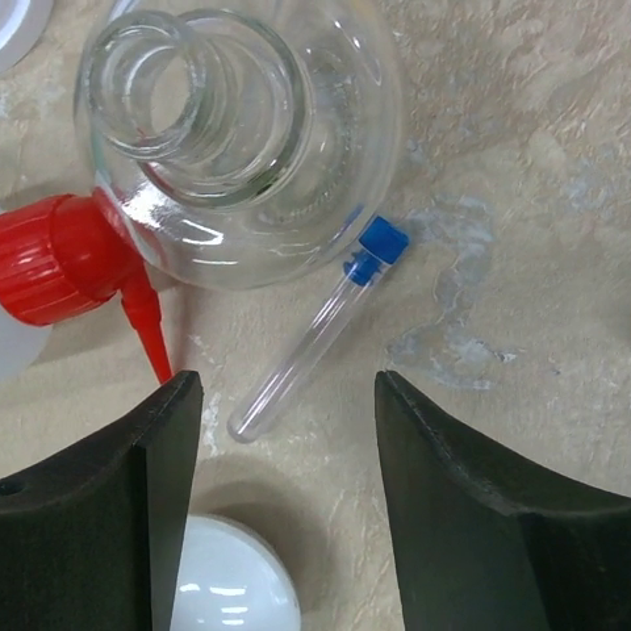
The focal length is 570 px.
By how much, and which way, is the tiny white bowl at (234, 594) off to the side of the gripper (mm)?
Left: 18mm

If I'm looking through this camera, how far away is the tiny white bowl (mm)?
Roughly 191mm

